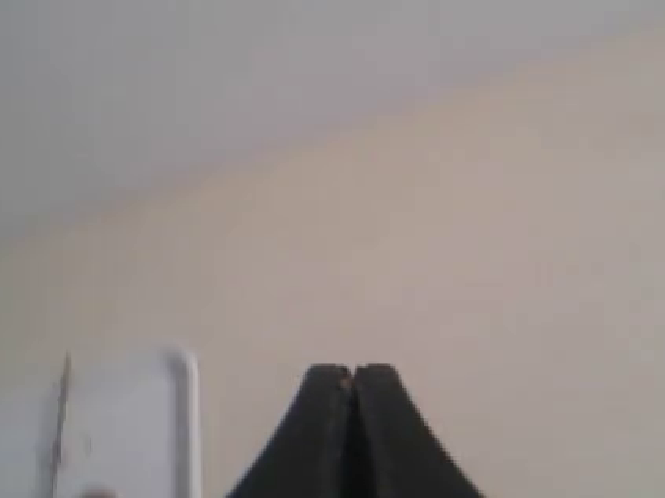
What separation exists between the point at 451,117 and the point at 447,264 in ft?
0.503

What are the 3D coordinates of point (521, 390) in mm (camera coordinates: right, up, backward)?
(101, -75, -419)

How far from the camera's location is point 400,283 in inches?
19.49

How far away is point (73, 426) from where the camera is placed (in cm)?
48.6

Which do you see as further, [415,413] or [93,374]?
[93,374]

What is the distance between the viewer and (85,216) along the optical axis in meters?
0.643

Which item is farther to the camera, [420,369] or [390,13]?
[390,13]

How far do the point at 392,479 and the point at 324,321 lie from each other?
405 mm

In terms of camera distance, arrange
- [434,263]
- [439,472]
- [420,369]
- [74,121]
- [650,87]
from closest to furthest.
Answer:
[439,472]
[420,369]
[434,263]
[650,87]
[74,121]

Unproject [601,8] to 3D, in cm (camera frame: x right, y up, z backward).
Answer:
(21.1, 18.9, -59.9)

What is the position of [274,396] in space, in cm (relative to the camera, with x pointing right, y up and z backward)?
(-3.4, -8.6, -46.1)

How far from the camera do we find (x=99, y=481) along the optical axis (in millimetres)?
454

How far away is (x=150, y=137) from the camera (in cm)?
64.3

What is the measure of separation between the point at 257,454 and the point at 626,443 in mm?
194

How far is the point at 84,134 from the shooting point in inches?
24.91

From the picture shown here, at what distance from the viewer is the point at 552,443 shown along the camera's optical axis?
1.295ft

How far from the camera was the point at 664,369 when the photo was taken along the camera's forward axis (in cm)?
40.3

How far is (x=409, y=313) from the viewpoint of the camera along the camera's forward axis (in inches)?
18.74

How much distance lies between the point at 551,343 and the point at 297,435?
1.191ft

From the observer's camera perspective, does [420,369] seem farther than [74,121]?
No

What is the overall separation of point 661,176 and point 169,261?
34.3 cm

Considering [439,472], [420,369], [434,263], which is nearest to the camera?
[439,472]

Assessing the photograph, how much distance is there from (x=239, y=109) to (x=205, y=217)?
0.328 ft
